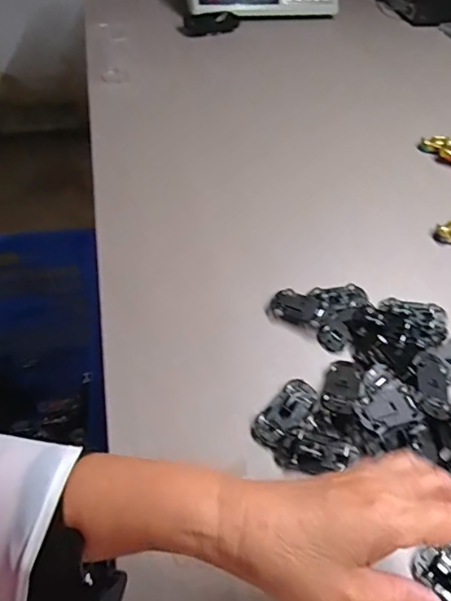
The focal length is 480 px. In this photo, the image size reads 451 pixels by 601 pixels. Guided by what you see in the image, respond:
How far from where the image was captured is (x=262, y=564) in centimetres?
23.9

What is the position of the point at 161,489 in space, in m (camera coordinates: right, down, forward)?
(-0.032, 0.099, 0.263)

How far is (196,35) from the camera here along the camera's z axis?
0.906 m

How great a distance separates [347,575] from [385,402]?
17.8 cm

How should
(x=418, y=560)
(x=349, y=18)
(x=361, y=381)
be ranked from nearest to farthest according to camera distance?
(x=418, y=560)
(x=361, y=381)
(x=349, y=18)

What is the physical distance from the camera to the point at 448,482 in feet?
0.892

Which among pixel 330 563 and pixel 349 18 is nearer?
pixel 330 563

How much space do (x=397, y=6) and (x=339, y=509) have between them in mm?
1221

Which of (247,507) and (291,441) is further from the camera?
(291,441)

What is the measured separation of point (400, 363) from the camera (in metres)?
0.428

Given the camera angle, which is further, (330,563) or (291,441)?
(291,441)

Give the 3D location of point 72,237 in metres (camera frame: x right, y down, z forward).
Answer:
(-0.318, -0.138, 1.041)

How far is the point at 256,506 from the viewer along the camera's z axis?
254 mm

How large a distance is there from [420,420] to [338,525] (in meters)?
0.181

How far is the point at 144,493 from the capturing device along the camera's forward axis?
0.264 m

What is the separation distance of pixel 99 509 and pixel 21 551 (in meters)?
0.043

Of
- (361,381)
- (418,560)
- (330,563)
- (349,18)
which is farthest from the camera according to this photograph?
(349,18)

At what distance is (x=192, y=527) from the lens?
0.250 meters

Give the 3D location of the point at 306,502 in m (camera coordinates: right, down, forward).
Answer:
(0.044, 0.105, 0.256)

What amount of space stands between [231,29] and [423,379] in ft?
2.699

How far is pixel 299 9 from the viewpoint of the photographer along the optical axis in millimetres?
984

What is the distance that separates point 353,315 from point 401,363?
67 mm

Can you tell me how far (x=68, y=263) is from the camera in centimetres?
110.5
